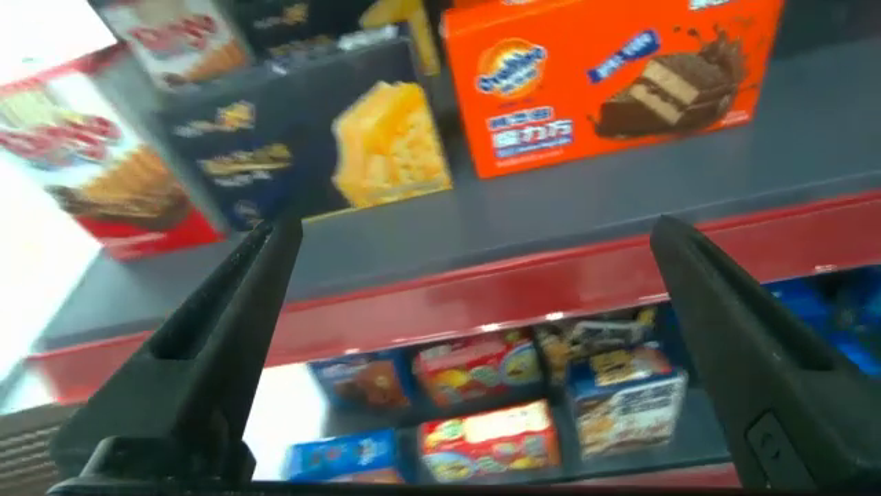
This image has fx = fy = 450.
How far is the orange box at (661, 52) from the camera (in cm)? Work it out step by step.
Real span ≈ 17.5 cm
Endpoints: (458, 95), (773, 30)
Span in the image = sqrt((773 - 458)^2 + (95 - 30)^2) = 322 px
Depth = focal length * real span / span in the image = 450 * 17.5 / 322 = 24.5 cm
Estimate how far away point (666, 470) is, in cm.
52.4
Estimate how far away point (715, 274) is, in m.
0.10
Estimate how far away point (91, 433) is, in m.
0.07
